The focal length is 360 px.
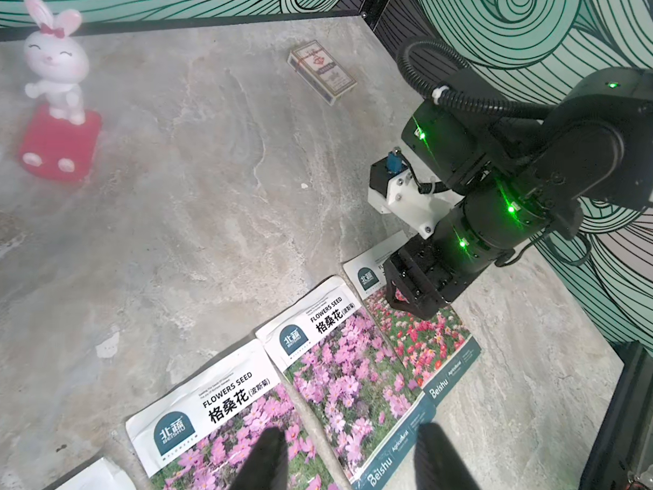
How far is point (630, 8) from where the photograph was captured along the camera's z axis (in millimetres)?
423

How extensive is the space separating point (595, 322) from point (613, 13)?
455 mm

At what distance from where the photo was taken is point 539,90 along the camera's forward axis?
53.5 cm

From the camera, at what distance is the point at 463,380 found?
0.41m

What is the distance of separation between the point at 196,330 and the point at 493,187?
0.886 ft

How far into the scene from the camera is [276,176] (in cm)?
42.4

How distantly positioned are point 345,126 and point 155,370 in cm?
36.0

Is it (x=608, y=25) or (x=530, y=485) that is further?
(x=608, y=25)

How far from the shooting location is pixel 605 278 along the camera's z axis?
1.860ft

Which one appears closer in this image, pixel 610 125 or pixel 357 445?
pixel 610 125

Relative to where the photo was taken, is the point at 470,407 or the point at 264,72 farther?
the point at 264,72

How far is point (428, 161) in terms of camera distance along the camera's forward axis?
0.942ft

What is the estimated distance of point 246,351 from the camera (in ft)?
1.08

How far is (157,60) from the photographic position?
42.7cm

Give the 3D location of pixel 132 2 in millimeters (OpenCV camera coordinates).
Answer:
(-232, -274, 442)

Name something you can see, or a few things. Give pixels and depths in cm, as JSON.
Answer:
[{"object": "small card box", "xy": [322, 68], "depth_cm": 51.2}, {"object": "white rabbit figurine", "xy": [57, 68], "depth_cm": 30.0}]

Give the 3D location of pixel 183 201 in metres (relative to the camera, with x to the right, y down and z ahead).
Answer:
(-0.141, -0.042, 0.370)

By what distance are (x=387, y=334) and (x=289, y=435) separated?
5.49 inches
